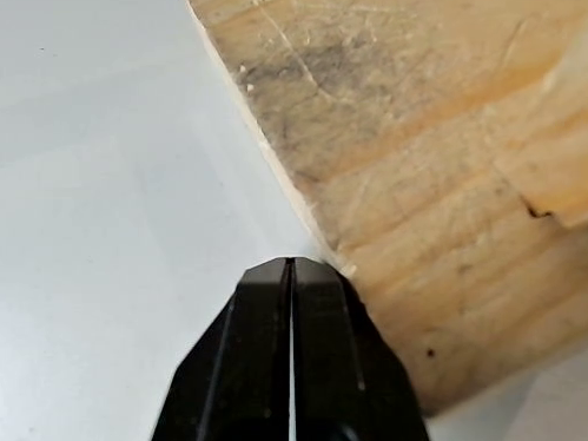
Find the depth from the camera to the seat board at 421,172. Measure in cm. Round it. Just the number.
9
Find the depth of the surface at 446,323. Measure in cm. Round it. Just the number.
7
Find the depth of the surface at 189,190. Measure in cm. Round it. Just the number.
12
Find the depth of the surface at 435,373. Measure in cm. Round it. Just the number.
7
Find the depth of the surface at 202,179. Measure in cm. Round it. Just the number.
12
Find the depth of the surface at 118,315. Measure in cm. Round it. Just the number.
10
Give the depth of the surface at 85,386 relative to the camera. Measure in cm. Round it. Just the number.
9
